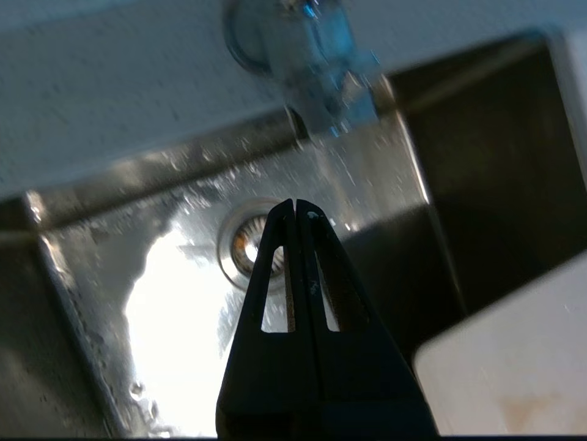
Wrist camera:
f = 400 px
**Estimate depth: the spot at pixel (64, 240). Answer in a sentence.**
The camera is 0.43 m from the spot at pixel (64, 240).

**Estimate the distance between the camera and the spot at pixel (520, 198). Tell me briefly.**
About 0.42 m.

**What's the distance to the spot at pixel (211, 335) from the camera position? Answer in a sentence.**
It's about 0.48 m away.

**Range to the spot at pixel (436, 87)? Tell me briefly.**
0.45 m or so.

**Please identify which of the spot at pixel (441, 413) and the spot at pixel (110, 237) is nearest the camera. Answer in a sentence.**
It's the spot at pixel (441, 413).

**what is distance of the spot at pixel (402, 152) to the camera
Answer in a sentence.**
Its depth is about 0.53 m.

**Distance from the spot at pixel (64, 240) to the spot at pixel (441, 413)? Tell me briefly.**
Somewhere around 0.41 m.

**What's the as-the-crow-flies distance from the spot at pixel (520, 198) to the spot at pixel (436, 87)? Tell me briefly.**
Just about 0.15 m.

